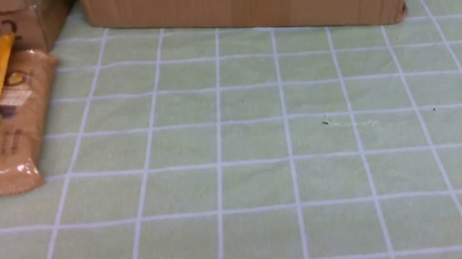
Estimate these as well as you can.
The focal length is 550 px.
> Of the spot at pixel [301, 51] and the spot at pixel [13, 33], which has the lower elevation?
spot at pixel [301, 51]
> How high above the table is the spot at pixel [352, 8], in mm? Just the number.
21
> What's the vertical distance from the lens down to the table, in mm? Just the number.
277
